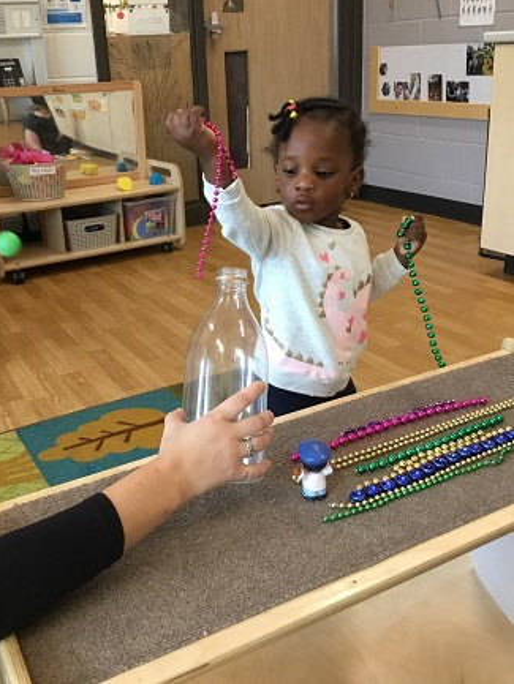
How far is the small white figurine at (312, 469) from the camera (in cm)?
86.9
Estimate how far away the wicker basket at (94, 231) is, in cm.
357.0
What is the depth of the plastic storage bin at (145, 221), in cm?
371.1
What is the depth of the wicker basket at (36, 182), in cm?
337.5
